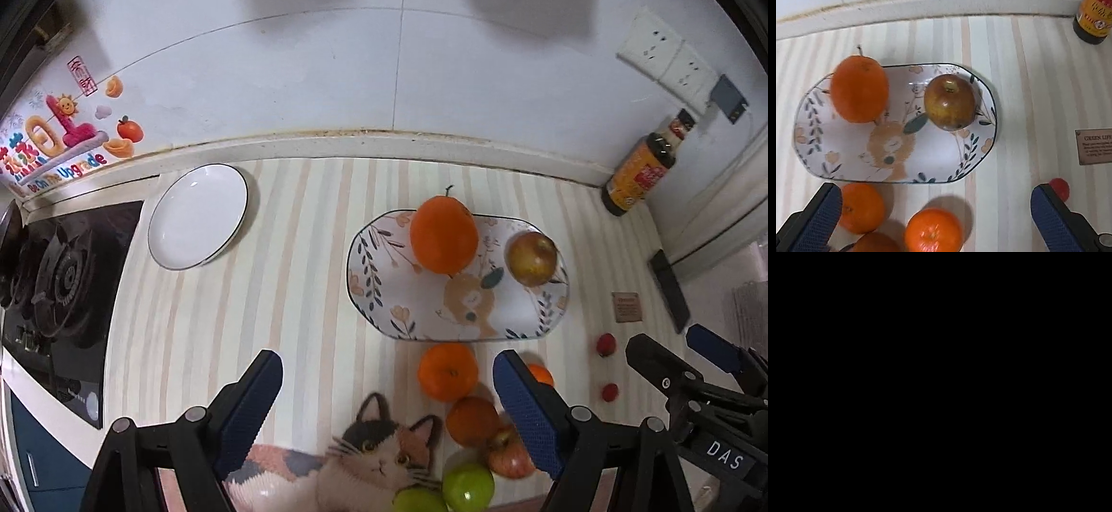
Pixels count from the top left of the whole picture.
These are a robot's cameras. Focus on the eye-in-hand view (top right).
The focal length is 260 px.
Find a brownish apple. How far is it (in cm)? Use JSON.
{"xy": [949, 102], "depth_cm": 28.3}
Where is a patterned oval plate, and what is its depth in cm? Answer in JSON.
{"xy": [837, 132], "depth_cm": 34.5}
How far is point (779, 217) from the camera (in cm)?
31.4
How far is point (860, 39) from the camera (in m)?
0.413
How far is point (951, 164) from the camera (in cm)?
30.7
